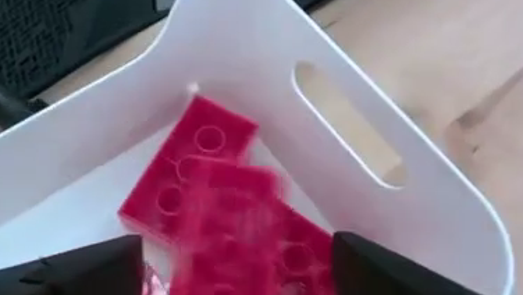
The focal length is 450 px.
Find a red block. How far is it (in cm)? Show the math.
Position in the image: (212, 134)
Opposite edges: (146, 235), (227, 112)
Span in the image = sqrt((227 - 146)^2 + (235 - 112)^2) = 147 px
Physical span: about 6.6 cm
Distance = focal length * physical span / span in the image = 450 * 6.6 / 147 = 20.2 cm
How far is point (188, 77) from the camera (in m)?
0.204
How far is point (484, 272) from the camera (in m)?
0.132
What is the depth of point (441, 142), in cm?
22.9
